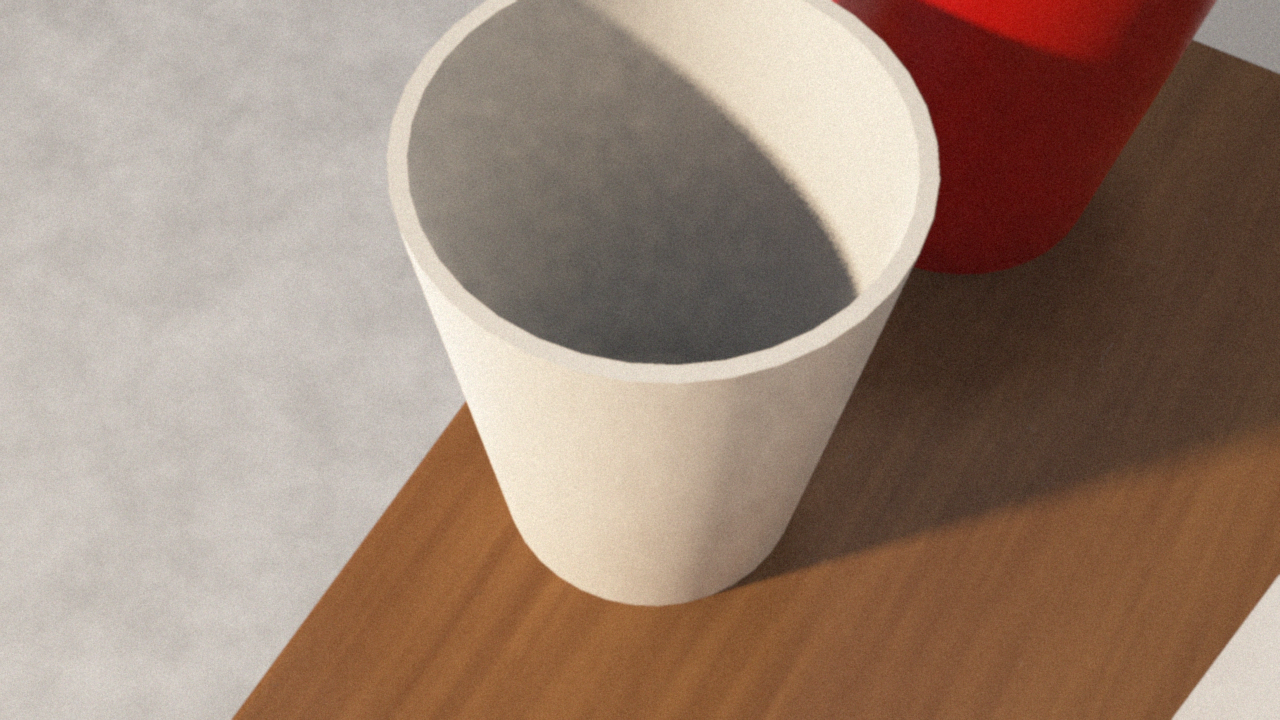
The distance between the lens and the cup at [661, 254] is 33.6cm.
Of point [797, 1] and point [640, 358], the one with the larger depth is point [640, 358].
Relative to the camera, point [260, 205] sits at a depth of 143.9cm.
